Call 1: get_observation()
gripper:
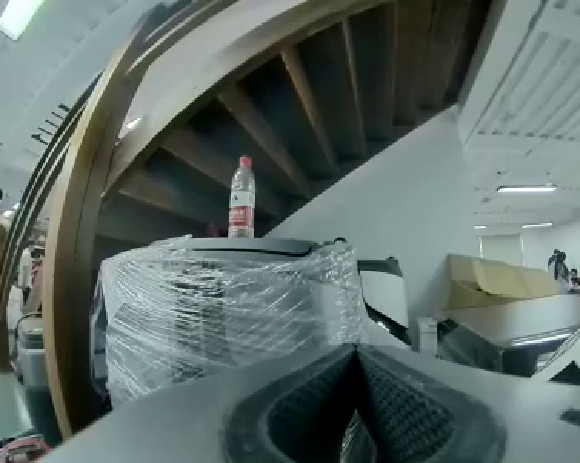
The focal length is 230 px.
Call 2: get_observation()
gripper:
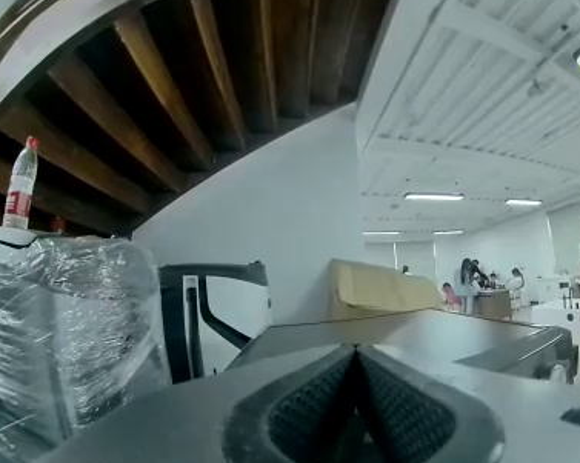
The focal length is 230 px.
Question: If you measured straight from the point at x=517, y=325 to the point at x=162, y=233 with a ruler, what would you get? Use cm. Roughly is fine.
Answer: 188 cm

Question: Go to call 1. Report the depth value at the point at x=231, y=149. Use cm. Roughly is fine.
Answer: 116 cm

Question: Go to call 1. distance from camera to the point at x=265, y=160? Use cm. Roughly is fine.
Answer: 126 cm

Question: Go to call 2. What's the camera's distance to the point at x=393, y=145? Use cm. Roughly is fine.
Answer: 251 cm

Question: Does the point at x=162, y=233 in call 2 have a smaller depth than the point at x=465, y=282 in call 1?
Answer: no

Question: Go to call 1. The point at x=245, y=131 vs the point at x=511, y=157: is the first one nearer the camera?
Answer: yes

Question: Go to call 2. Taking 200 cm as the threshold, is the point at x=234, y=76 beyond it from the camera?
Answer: no

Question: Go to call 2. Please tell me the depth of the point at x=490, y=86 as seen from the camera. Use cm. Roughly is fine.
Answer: 141 cm

